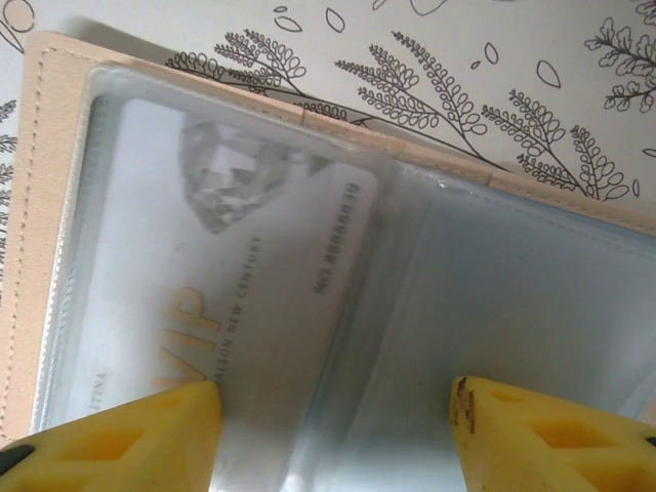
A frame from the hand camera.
> What's the straight distance from the card holder @ [308, 256] over to the surface at [16, 361]? Tell me briefly.
About 3.4 inches.
> How much is the distance from the surface at [536, 406] to the surface at [374, 393]? Tell me briefly.
Roughly 1.3 inches.
> What's the distance to the surface at [128, 351] from the camera position? Tell me briefly.
Roughly 3.6 inches.
> What depth would a depth sensor at the camera report for the surface at [16, 361]? Answer in a sentence.
The surface at [16, 361] sits about 4.1 inches away.
> How far into the scene is the card holder @ [308, 256], counting from the camera? Tell me briefly.
Looks like 3.4 inches.
